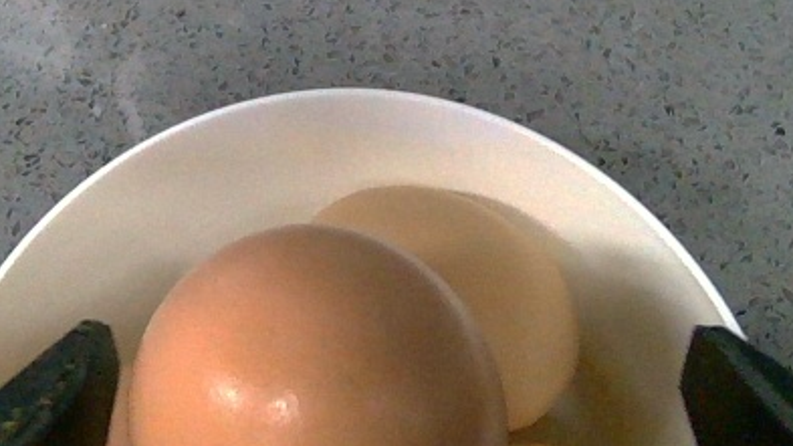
Is it necessary for the bowl at pixel <255, 166> to move right to become aligned with the motionless gripper? (Y/N) Y
Compared with the egg at pixel <317, 400>, is the bowl at pixel <255, 166> down or up in the picture? Up
With the camera as the reference point, is the egg at pixel <317, 400> farther or closer than the bowl at pixel <255, 166>? Closer
